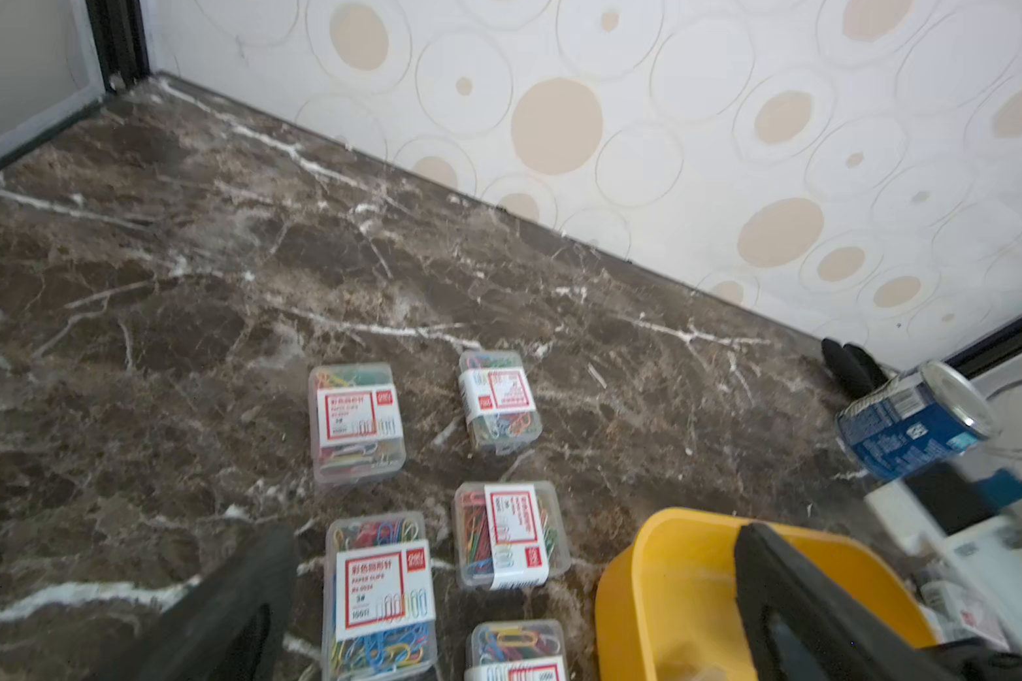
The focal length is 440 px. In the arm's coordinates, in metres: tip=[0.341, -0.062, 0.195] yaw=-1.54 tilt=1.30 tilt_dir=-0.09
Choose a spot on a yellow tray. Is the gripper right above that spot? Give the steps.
Yellow tray: at (668, 615)
Where the gripper would land: (365, 675)
Error right in the picture ≈ 0.194 m
Error up in the picture ≈ 0.042 m
Picture right, in the arm's axes = (cos(yaw), sin(yaw)) = (cos(-1.54), sin(-1.54)) = (0.031, -1.000)
Picture up, in the arm's axes = (-sin(yaw), cos(yaw)) = (1.000, 0.031)
Move = error right × picture right + error up × picture up = 0.194 × (0.031, -1.000) + 0.042 × (1.000, 0.031) = (0.048, -0.193) m
New position = tip + move = (0.341, -0.062) + (0.048, -0.193) = (0.389, -0.255) m
Length of the move = √(0.048² + (-0.193)²) = 0.199 m
Lined up (within 0.02 m)? 0.199 ≥ 0.02, so no
